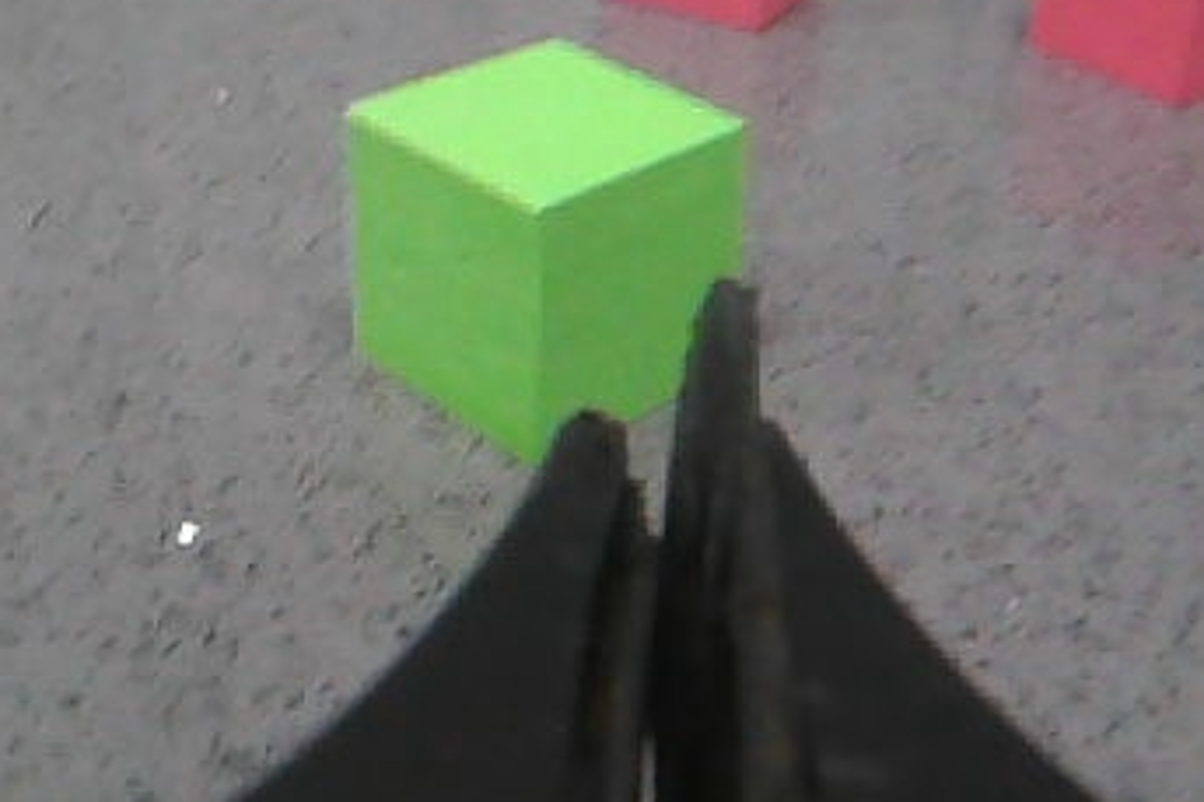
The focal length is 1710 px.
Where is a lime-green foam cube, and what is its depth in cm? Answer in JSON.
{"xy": [551, 201], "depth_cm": 32.1}
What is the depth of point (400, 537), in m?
0.32
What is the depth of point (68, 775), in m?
0.27
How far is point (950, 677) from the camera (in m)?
0.09
